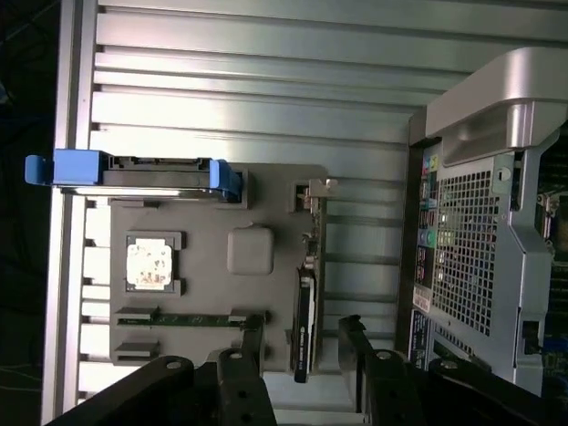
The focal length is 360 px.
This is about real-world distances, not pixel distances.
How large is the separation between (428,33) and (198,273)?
0.34 meters

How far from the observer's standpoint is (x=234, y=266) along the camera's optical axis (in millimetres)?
225

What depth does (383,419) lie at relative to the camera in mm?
76

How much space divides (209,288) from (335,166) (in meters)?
0.18

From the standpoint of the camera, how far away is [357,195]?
0.37m

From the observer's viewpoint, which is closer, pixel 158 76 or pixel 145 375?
pixel 145 375

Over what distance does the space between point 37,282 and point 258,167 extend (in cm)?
119.1

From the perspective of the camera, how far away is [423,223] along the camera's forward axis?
34.7cm

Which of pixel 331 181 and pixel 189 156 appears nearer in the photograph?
pixel 331 181

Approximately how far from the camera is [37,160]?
207 millimetres

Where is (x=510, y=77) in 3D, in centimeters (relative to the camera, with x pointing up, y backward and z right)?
(8.0, -21.2, 13.4)

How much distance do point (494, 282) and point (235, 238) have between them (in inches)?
6.67

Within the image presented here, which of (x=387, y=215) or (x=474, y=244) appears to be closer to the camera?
(x=474, y=244)

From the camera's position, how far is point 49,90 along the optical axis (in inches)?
46.62

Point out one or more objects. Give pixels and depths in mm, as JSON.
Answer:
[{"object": "gpu", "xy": [305, 297], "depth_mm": 291}]

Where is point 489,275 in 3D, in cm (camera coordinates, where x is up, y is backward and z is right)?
(-4.1, -23.7, 13.7)

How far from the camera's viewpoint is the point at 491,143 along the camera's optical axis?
0.801ft

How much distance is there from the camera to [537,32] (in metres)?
0.37
